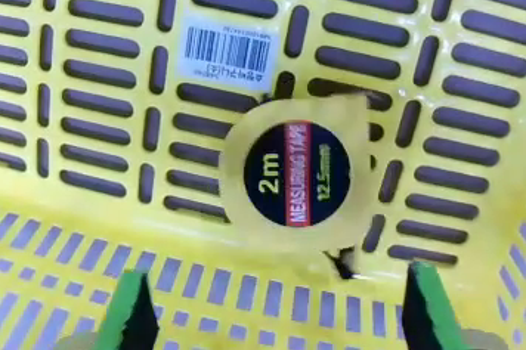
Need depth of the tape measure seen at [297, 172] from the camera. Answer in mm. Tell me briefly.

The tape measure seen at [297, 172] has a depth from the camera of 205 millimeters.

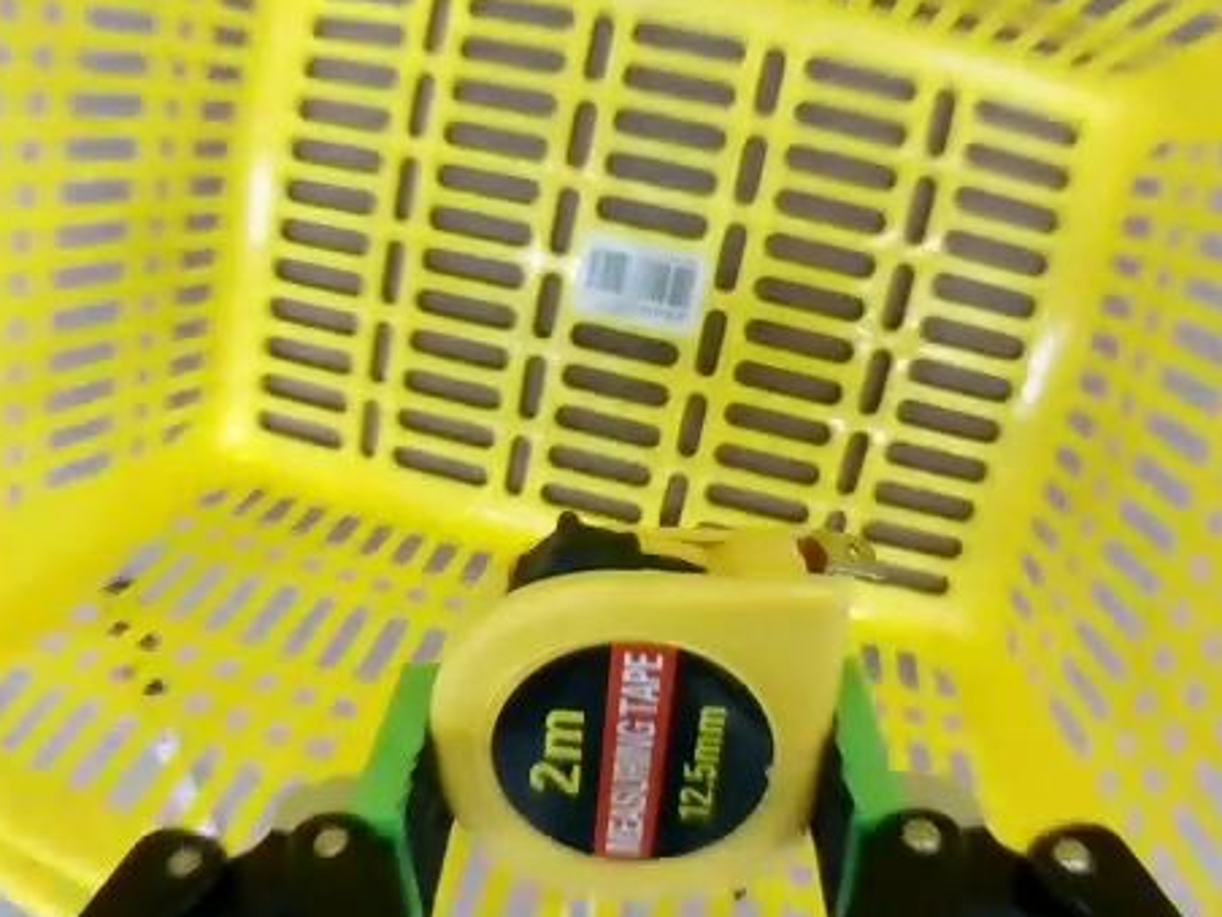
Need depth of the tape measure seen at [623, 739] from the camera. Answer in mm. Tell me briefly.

The tape measure seen at [623, 739] has a depth from the camera of 116 millimeters.

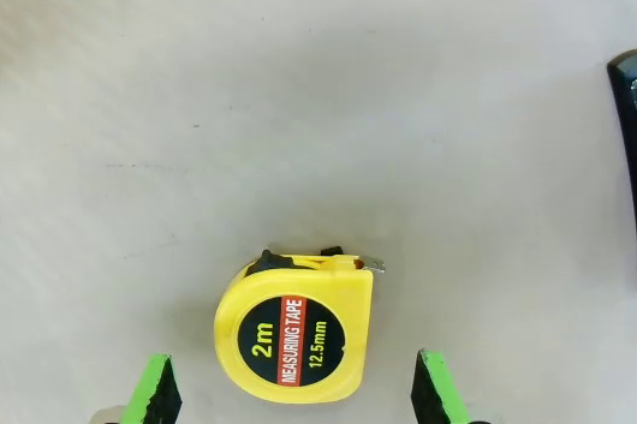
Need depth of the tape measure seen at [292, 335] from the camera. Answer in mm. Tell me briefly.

The tape measure seen at [292, 335] has a depth from the camera of 154 millimeters.

